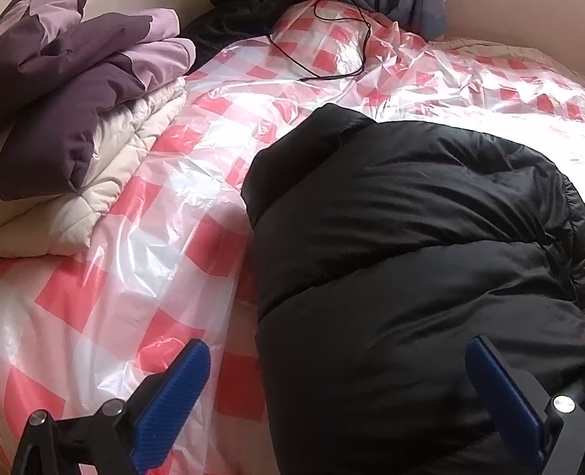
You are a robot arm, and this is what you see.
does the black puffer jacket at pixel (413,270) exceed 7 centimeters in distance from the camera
yes
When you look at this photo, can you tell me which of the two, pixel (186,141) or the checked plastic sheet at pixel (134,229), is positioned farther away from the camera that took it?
pixel (186,141)
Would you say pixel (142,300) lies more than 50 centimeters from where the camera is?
no
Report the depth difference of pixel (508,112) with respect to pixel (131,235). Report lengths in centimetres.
29.2 centimeters
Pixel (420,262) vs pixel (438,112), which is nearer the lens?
pixel (420,262)
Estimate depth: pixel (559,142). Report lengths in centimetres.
46.1 centimeters
